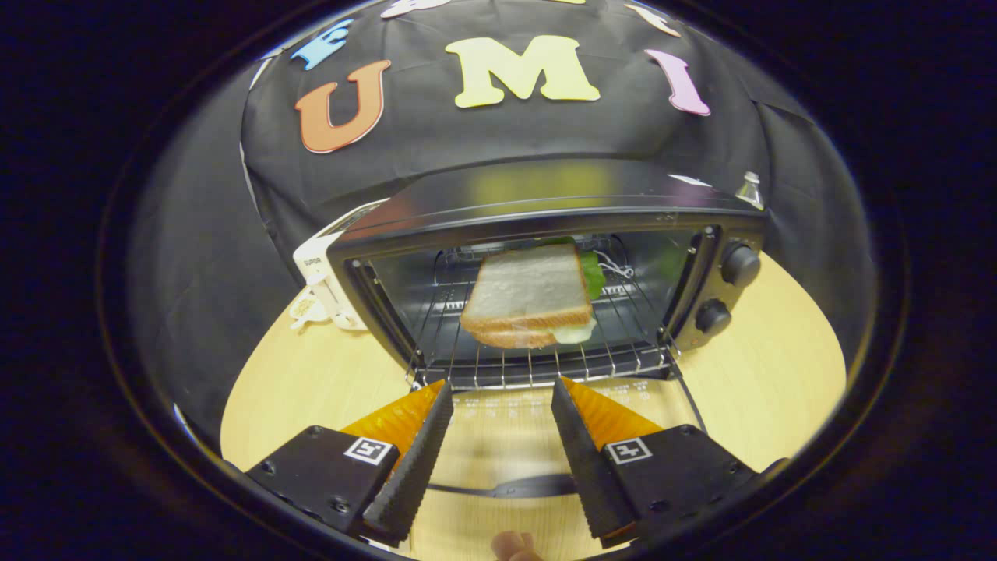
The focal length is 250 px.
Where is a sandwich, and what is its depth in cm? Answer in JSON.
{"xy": [527, 310], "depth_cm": 18.9}
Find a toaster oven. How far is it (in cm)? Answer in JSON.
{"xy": [445, 224], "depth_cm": 12.8}
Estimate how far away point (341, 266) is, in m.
0.142
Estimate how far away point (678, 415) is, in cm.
17.1
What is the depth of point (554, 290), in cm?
20.5
